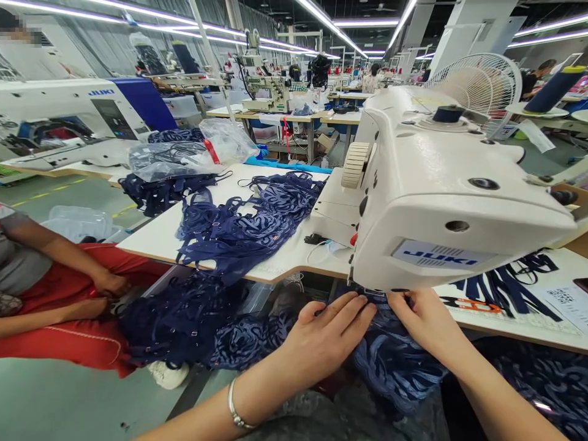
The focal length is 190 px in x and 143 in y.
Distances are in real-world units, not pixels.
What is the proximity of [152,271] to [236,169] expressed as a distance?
687 mm

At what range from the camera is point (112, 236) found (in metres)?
1.301

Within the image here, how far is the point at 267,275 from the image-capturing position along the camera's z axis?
0.440 metres

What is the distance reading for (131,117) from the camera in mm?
866

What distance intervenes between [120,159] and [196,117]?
4.038m

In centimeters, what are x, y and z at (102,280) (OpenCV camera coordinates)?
(-70.2, 29.4, 79.9)

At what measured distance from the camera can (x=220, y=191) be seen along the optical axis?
716mm

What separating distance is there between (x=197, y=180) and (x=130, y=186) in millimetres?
286

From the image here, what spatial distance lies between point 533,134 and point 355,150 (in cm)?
64.3

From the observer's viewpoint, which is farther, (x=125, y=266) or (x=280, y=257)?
(x=125, y=266)

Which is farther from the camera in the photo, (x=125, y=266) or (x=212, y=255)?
(x=125, y=266)

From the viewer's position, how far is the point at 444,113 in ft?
0.477

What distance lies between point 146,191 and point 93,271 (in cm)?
44.7

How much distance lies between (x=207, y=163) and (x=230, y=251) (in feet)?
1.752

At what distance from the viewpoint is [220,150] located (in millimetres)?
854

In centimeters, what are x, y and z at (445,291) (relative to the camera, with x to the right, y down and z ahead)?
(31.6, 19.6, 37.4)

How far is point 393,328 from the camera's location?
0.241 m

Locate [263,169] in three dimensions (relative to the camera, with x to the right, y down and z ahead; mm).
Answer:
(-120, -274, 806)

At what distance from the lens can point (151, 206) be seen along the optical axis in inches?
29.66

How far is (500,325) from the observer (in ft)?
1.059
